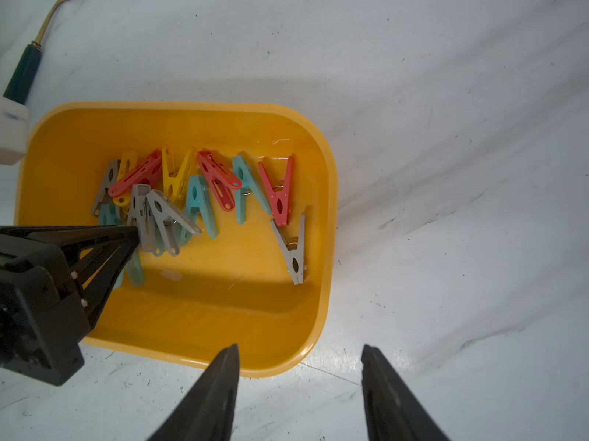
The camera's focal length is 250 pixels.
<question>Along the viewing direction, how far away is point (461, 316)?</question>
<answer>Approximately 19.3 centimeters.</answer>
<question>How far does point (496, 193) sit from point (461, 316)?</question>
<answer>Approximately 9.5 centimeters.</answer>
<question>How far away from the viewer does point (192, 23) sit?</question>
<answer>Approximately 24.6 centimeters.</answer>
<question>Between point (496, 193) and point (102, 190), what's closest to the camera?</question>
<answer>Point (496, 193).</answer>
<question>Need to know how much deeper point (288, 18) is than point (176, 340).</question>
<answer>Approximately 4.0 centimeters.</answer>
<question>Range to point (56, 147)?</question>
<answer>Approximately 20.4 centimeters.</answer>
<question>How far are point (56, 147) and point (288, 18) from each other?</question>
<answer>Approximately 22.1 centimeters.</answer>
